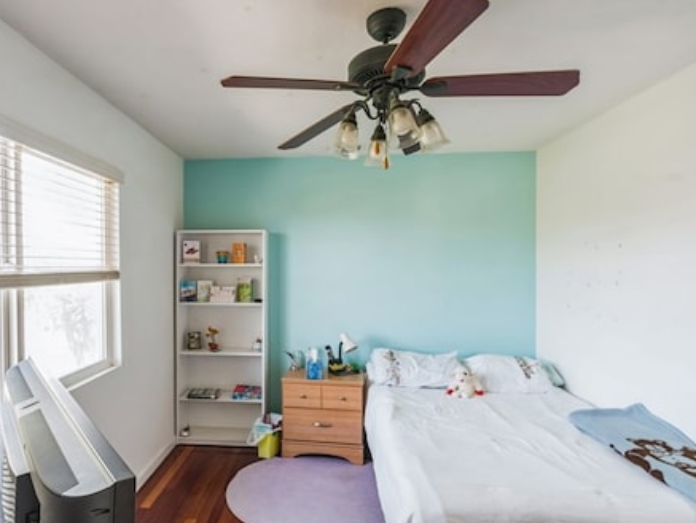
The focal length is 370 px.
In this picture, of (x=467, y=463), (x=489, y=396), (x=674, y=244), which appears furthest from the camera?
(x=489, y=396)

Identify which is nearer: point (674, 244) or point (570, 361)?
point (674, 244)

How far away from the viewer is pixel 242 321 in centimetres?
317

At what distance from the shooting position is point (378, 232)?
327 centimetres

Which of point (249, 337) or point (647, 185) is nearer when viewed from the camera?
point (647, 185)

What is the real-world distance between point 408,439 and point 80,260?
2.05 metres

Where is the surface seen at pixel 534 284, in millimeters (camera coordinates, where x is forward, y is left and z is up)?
(3398, -1497, -205)

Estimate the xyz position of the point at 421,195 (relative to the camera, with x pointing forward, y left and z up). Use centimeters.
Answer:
(331, -57, 56)

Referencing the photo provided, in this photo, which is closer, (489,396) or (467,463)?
(467,463)

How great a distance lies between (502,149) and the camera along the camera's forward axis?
10.9 ft

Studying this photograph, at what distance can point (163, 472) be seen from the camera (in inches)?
95.9

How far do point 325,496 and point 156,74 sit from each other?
2.64 meters

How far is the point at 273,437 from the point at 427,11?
278cm

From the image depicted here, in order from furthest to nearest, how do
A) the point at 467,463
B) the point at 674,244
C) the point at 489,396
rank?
1. the point at 489,396
2. the point at 674,244
3. the point at 467,463

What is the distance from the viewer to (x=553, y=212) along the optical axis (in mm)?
3189

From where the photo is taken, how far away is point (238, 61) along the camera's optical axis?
1656 mm

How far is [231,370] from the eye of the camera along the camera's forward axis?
3.14 metres

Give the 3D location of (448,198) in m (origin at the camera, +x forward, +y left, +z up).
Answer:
(3.34, -0.79, 0.53)

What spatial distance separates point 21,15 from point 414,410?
2810 mm

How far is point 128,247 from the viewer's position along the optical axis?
219 cm

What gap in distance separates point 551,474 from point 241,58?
235 centimetres

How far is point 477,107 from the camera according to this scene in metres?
2.41

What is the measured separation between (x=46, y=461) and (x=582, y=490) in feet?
6.44
